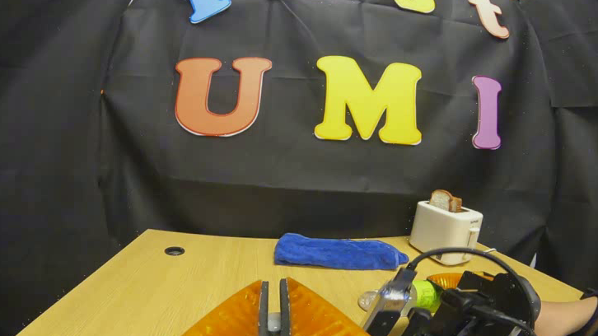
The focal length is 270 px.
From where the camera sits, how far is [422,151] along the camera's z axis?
75.5 cm

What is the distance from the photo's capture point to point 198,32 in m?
0.764

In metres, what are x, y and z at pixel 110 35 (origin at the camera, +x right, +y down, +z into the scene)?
(-0.649, -0.550, 0.646)

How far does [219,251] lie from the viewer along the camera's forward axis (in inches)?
24.72

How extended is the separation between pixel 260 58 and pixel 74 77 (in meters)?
0.607

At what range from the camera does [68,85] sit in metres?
0.525

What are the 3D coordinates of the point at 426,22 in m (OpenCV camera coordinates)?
(0.485, -0.604, 0.749)

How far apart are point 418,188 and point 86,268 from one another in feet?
3.624

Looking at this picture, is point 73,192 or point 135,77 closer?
point 73,192

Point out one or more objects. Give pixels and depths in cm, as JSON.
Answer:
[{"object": "white toaster", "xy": [445, 226], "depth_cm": 59.0}, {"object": "blue cloth", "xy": [340, 253], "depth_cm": 61.3}]

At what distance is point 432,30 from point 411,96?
0.341m

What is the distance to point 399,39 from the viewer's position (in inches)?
29.71

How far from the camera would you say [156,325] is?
0.952 feet

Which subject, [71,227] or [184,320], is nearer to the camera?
[184,320]

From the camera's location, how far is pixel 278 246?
2.079ft

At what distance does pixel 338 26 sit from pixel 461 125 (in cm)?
54.6

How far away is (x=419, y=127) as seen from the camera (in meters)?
0.754
